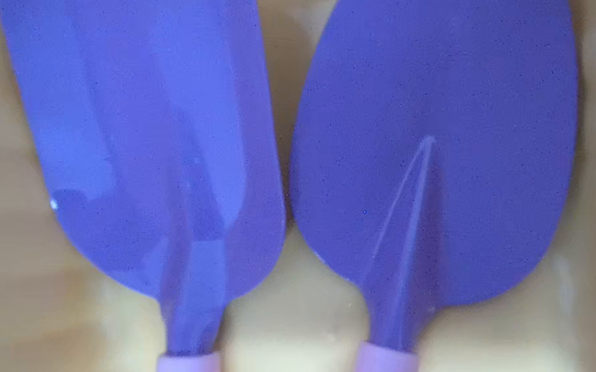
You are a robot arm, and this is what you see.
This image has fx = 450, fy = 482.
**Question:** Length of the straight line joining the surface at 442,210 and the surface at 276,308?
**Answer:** 5.8 cm

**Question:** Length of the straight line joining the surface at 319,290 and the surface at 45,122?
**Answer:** 8.3 cm

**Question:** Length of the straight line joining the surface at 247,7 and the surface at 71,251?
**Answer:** 8.2 cm

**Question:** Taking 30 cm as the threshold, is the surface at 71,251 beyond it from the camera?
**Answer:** no

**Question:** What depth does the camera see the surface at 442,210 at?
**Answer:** 11.5 cm

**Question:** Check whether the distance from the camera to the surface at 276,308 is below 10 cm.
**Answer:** no

